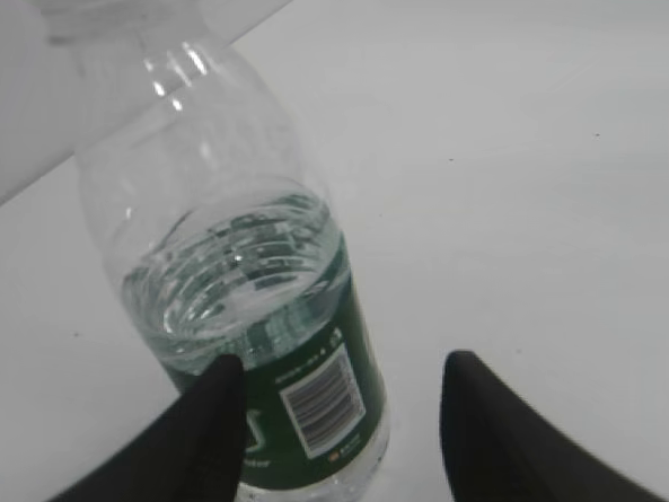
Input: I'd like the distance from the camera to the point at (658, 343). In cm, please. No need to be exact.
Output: roughly 19cm
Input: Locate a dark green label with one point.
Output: (307, 395)
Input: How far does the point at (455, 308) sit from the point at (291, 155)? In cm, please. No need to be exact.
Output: roughly 19cm
